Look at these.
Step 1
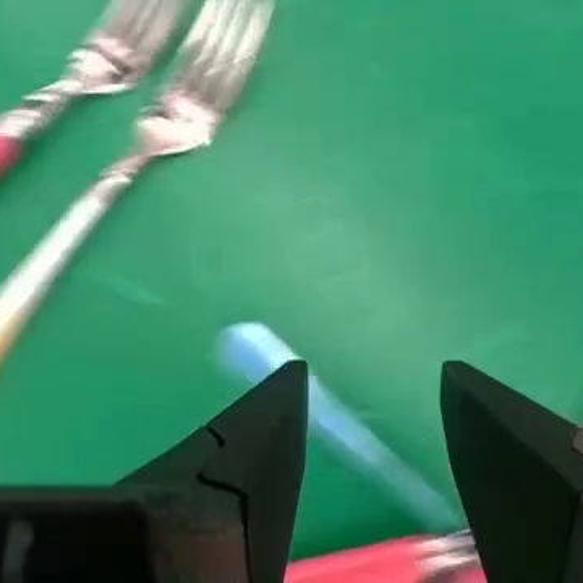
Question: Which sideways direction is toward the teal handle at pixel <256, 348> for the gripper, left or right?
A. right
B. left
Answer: B. left

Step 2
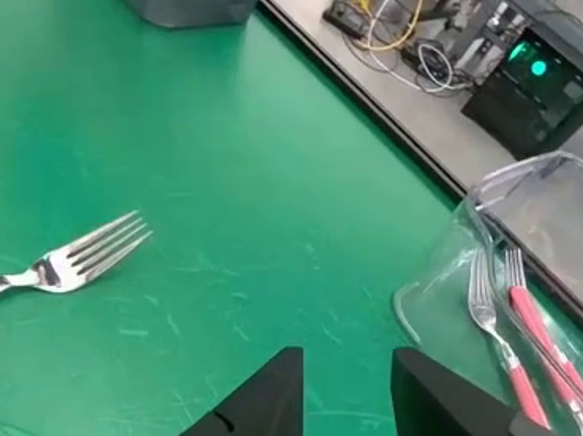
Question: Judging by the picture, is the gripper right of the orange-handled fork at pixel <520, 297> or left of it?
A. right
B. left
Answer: B. left

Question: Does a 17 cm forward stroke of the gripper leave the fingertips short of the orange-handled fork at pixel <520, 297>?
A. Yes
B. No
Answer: A. Yes

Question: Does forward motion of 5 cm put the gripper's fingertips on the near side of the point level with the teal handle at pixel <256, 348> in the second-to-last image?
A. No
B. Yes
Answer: B. Yes

